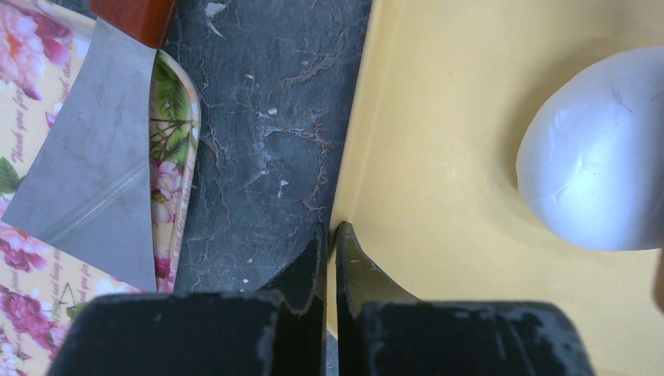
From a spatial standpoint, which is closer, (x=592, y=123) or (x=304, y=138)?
(x=592, y=123)

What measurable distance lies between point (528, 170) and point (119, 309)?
0.387ft

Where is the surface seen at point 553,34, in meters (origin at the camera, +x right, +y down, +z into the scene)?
(0.072, -0.052, 0.112)

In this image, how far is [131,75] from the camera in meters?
0.12

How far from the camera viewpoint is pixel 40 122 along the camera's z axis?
14.6 centimetres

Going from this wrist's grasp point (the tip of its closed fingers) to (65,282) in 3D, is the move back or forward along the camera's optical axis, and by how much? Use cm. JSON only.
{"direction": "forward", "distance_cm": 3.3}

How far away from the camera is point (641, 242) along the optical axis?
4.10 inches

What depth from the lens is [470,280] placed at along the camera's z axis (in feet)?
0.51

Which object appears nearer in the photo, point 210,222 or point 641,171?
point 641,171

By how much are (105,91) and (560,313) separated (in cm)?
14.9

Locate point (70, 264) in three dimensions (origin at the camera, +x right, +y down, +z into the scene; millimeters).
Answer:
(-140, 40, 176)

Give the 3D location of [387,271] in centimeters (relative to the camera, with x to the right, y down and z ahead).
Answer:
(2.3, 3.8, 15.7)

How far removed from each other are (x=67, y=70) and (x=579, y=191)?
193 mm

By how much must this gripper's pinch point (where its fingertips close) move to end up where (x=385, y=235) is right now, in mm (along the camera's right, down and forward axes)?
(23, 2, 1)

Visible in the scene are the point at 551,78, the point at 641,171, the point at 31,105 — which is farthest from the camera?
the point at 31,105

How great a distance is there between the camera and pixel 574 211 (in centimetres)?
10.6

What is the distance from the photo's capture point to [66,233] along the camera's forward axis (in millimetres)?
165

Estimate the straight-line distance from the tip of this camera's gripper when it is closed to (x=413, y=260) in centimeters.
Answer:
3.9

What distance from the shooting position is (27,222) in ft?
0.54

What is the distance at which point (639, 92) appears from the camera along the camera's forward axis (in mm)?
93

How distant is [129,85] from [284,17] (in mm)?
61

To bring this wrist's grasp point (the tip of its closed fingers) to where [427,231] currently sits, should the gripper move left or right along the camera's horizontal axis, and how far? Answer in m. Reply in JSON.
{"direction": "right", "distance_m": 0.041}

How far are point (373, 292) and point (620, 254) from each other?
0.419 feet

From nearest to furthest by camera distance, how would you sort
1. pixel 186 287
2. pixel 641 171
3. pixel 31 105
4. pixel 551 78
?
pixel 641 171 < pixel 551 78 < pixel 31 105 < pixel 186 287

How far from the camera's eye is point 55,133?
137 mm

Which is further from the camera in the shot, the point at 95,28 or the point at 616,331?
the point at 616,331

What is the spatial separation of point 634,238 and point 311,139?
0.12 meters
